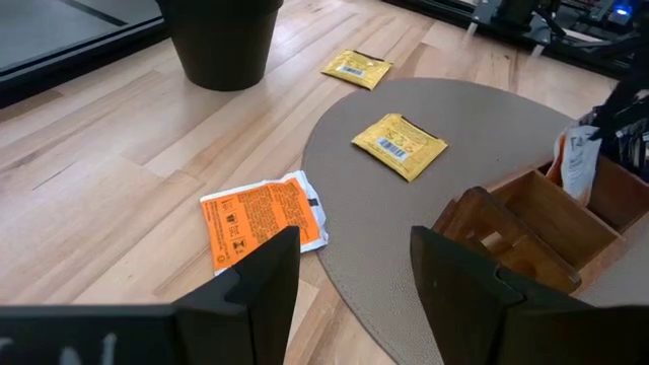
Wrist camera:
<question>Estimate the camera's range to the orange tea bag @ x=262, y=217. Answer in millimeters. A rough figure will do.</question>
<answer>220 millimeters.</answer>
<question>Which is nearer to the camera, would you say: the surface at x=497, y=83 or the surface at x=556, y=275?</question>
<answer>The surface at x=556, y=275.</answer>
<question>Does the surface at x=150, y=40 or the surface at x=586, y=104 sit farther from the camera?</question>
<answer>The surface at x=586, y=104.</answer>
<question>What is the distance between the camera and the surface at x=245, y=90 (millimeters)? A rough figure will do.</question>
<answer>332 millimeters.</answer>
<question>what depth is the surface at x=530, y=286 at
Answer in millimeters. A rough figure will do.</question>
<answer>66 millimeters.</answer>
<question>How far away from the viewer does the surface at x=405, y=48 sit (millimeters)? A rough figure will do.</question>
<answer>462 millimeters.</answer>
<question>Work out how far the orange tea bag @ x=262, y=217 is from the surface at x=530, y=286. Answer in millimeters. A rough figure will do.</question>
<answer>177 millimeters.</answer>
